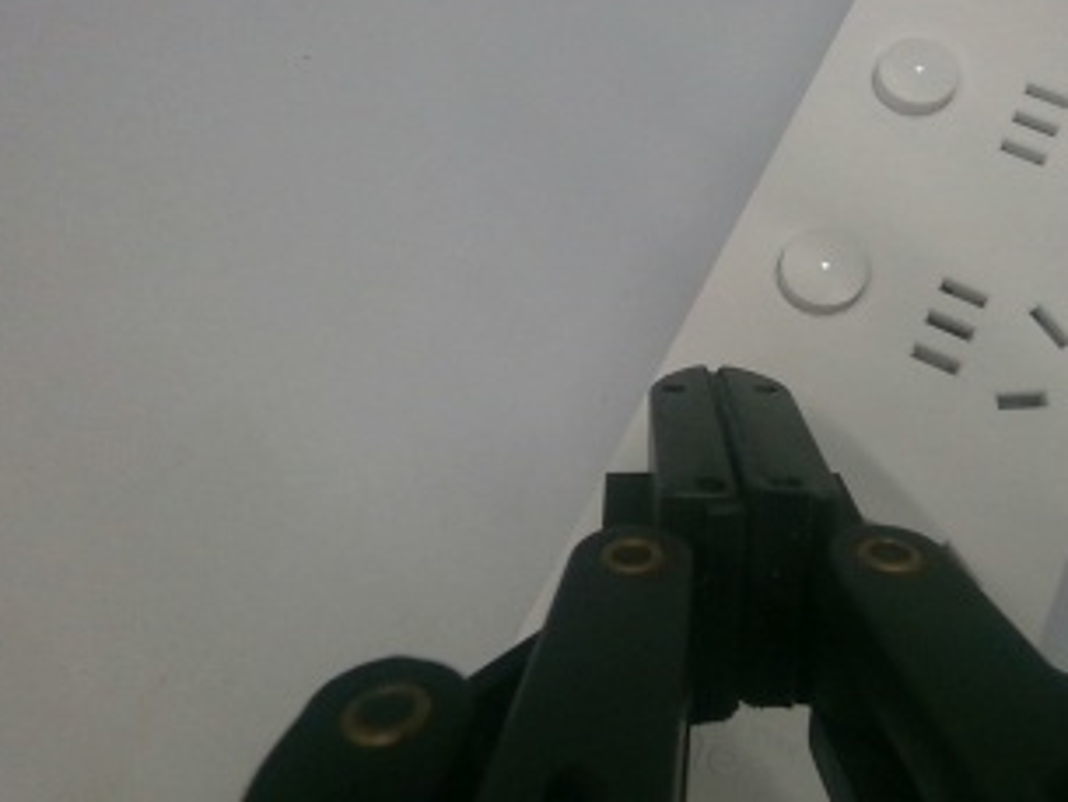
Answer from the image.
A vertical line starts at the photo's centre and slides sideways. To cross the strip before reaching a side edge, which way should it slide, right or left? right
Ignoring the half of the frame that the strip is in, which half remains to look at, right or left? left
